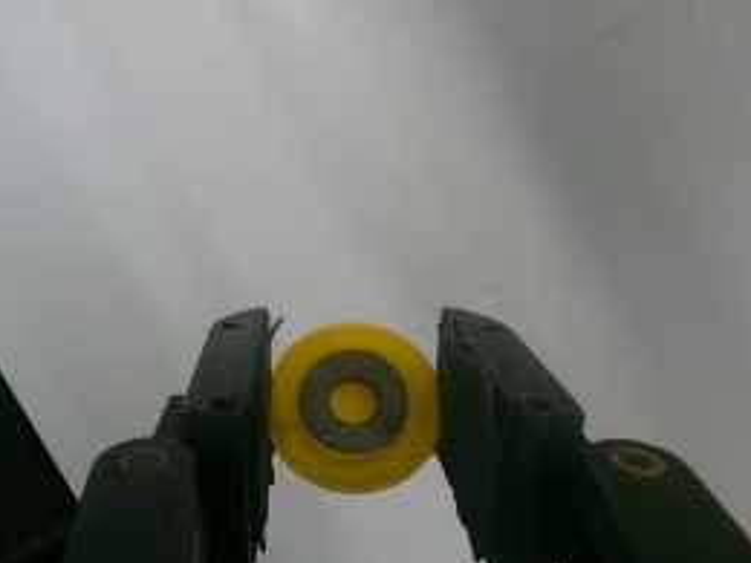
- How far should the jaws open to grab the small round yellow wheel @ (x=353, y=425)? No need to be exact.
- It's about 23 millimetres across.
